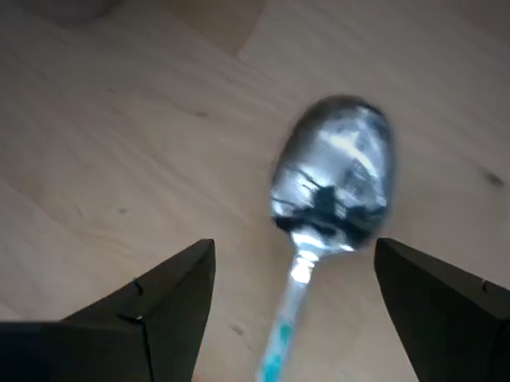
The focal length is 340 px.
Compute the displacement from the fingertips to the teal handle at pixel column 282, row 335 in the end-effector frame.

left by 0.3 centimeters; down by 3.5 centimeters; forward by 0.1 centimeters

